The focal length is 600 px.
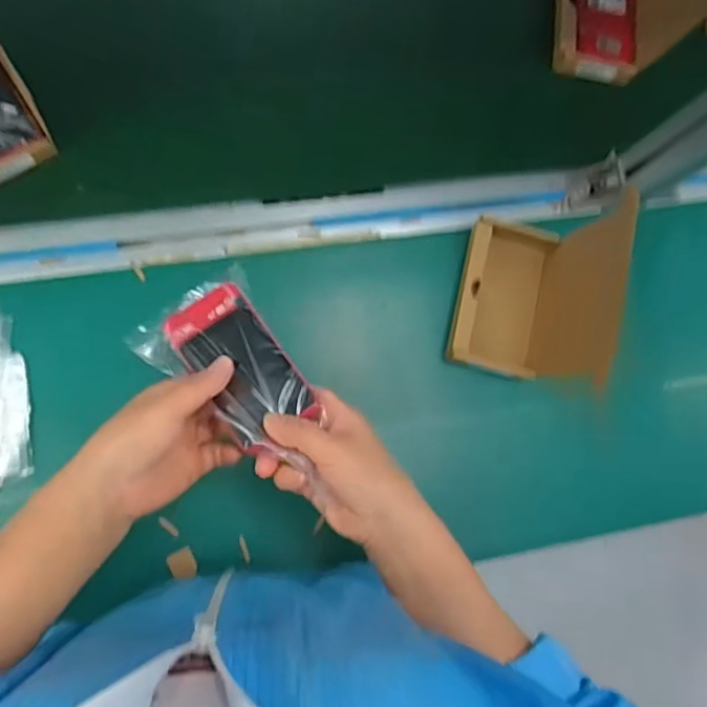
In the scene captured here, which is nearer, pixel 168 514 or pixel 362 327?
pixel 168 514

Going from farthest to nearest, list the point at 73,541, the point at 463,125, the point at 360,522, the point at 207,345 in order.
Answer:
the point at 463,125 → the point at 207,345 → the point at 360,522 → the point at 73,541

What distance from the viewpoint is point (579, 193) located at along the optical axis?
588 millimetres

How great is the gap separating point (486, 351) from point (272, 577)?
10.45 inches

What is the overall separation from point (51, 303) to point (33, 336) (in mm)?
30

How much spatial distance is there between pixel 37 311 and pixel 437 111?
50.3 cm

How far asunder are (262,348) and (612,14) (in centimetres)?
50.0

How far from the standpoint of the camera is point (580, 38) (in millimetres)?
587

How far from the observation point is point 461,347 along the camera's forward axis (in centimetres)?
51.8

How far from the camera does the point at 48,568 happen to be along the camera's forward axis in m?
0.325

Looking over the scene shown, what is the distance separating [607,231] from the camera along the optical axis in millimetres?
478

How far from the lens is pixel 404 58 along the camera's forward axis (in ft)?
2.377

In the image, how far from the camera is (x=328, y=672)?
0.810 feet

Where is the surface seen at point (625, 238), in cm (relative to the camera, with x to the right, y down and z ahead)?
(20.4, -8.6, 45.2)

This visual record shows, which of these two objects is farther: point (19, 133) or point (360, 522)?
point (19, 133)

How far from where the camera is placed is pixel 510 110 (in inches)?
27.09

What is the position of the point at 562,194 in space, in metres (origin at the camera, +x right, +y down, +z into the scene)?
(0.201, -0.153, 0.579)

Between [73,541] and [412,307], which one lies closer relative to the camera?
[73,541]

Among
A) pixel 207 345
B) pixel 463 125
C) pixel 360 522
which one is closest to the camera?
pixel 360 522

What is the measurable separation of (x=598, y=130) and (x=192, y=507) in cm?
54.4

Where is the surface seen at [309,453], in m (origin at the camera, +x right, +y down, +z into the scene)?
(-0.028, 0.064, 0.387)

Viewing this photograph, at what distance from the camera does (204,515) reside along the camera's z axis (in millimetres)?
496

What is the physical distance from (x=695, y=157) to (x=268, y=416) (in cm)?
40.4
